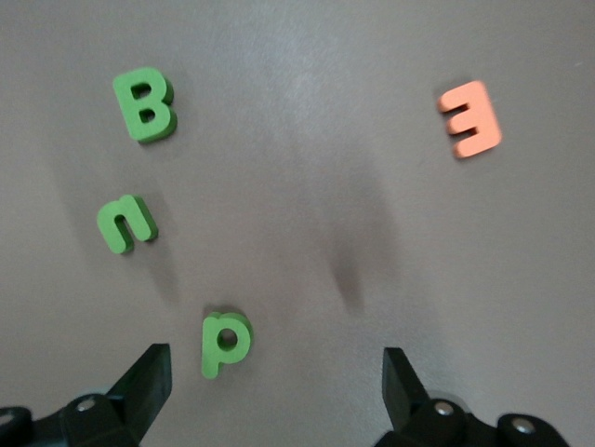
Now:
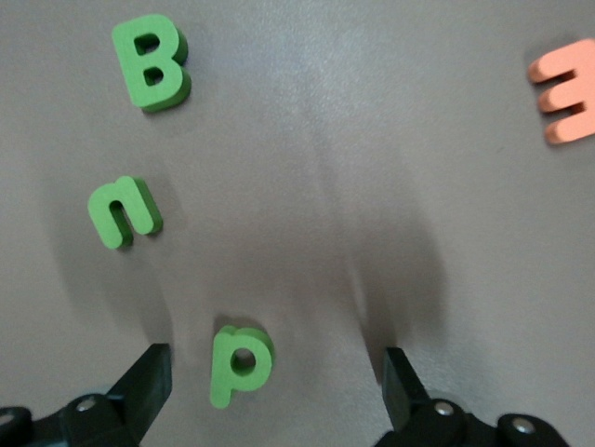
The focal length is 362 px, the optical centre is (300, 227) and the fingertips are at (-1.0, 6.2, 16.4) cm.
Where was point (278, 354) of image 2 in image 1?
[256, 332]
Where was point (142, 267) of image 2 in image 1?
[142, 267]
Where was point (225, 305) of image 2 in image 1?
[211, 296]
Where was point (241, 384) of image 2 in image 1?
[226, 357]
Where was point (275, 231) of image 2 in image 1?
[249, 234]
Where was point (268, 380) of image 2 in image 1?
[248, 353]
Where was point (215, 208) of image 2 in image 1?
[199, 217]
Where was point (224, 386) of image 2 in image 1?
[213, 360]
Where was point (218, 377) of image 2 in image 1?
[208, 353]
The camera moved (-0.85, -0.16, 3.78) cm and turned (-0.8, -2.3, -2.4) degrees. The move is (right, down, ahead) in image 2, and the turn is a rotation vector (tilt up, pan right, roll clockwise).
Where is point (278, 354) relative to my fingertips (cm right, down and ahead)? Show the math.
Same point in image 1: (256, 332)
Lens distortion: small
Without the rotation = (256, 332) rotated by (0.8, 2.3, 2.4) degrees = (267, 324)
Shift in y = 324 - 354 = -30 px
Pixels from centre = 324 - 227 = 97 px
Depth = (focal length * move down - pixels from centre * move ahead) / shift = (362 * (-0.16) - 97 * 3.78) / (-30) = (-57.92 - 366.66) / (-30) = -424.58 / (-30) = 14.2 cm
Right of the camera = (x - centre x) * depth / focal length = (278 - 300) * 14.2 / 362 = -0.9 cm
Down from the camera = (y - centre y) * depth / focal length = (354 - 227) * 14.2 / 362 = 5.0 cm
Offset = (right, down, depth) - fingertips = (-0.9, 5.0, 14.2) - (-1.0, 6.2, 16.4) = (0.1, -1.2, -2.2) cm
Between the fingers? maybe
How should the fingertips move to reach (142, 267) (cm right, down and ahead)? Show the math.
Same point in image 1: (142, 267)
Lens distortion: small
Without the rotation = (142, 267) rotated by (0.8, 2.3, 2.4) degrees = (158, 255)
Shift in x = 158 - 142 = 16 px
Pixels from centre = 158 - 300 = -142 px
Depth = (focal length * move right - pixels from centre * move ahead) / shift = (362 * (-0.85) - (-142) * 3.78) / 16 = (-307.7 - (-536.76)) / 16 = 229.06 / 16 = 14.3 cm
Right of the camera = (x - centre x) * depth / focal length = (142 - 300) * 14.3 / 362 = -6.2 cm
Down from the camera = (y - centre y) * depth / focal length = (267 - 227) * 14.3 / 362 = 1.6 cm
Offset = (right, down, depth) - fingertips = (-6.2, 1.6, 14.3) - (-1.0, 6.2, 16.4) = (-5.2, -4.6, -2.1) cm
Between the fingers? no
